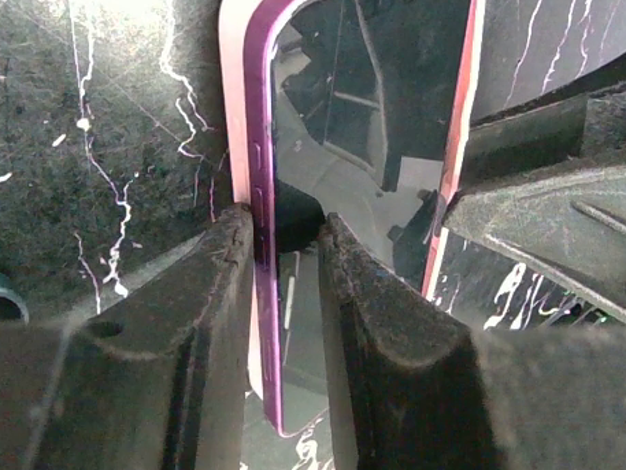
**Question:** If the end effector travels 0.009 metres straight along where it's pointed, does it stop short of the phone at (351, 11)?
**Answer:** Yes.

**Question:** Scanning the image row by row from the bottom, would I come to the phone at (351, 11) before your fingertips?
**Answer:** No.

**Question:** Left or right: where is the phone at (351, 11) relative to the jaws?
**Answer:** Right.

